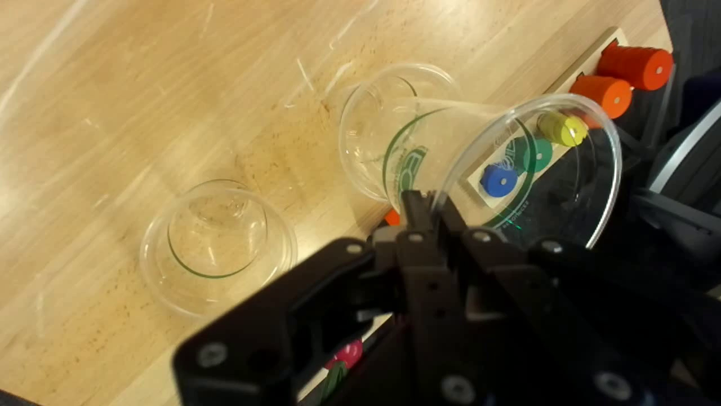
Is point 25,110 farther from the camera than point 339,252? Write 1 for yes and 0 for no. 1
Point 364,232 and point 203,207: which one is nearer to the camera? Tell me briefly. The nearer one is point 203,207.
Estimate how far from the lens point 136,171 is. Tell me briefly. Point 136,171 sits about 13.0 in away.
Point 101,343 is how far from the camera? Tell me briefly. 14.7 in.
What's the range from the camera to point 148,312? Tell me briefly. Maybe 14.7 in.
